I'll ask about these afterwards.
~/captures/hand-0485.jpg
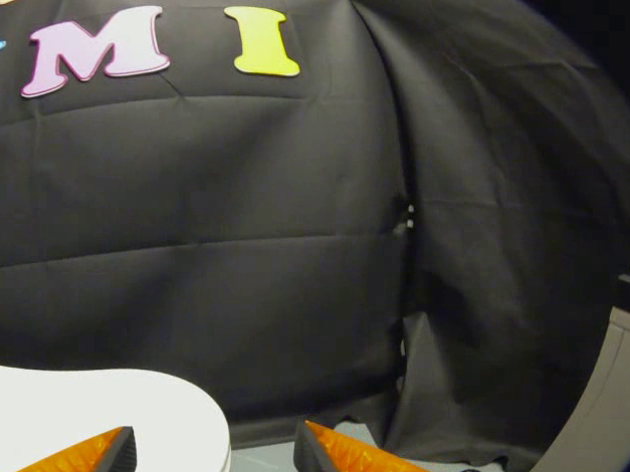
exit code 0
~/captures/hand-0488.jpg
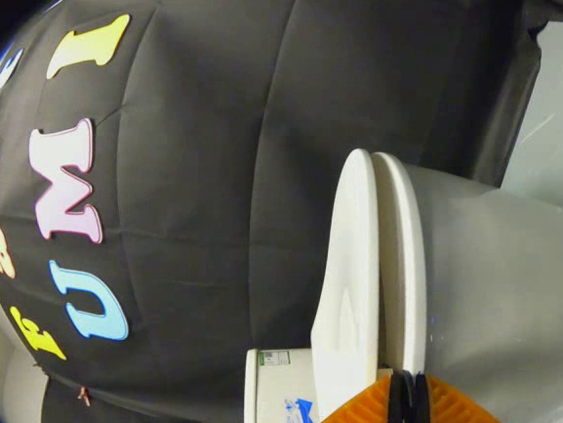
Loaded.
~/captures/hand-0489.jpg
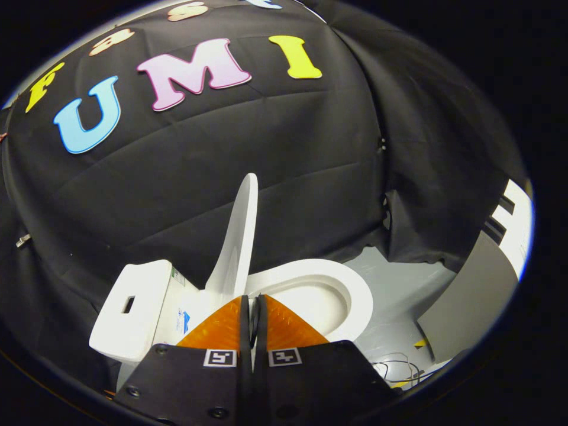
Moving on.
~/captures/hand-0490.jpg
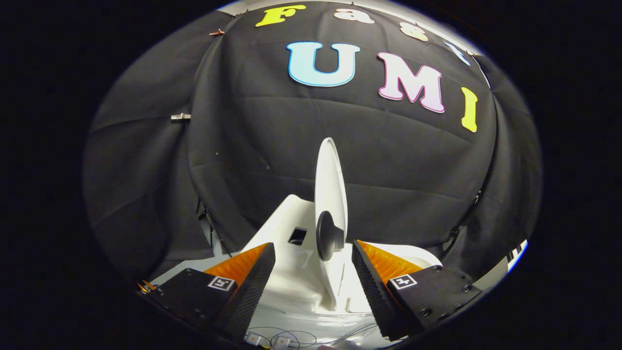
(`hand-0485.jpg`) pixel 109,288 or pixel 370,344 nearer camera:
pixel 109,288
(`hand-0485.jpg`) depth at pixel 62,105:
53.5 centimetres
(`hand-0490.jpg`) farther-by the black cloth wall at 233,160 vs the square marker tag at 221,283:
65.9 centimetres
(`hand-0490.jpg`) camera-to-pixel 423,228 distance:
80.7 centimetres
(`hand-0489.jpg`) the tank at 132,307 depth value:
29.2 centimetres
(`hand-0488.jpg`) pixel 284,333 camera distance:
90.2 centimetres
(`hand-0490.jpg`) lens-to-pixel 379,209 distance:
76.7 centimetres
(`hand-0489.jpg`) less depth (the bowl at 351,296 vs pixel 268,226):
the bowl at 351,296
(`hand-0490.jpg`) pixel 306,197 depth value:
75.9 centimetres
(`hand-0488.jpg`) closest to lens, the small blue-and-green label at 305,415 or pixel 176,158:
the small blue-and-green label at 305,415
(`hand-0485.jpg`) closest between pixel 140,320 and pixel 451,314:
pixel 140,320
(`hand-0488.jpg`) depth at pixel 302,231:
77.2 centimetres
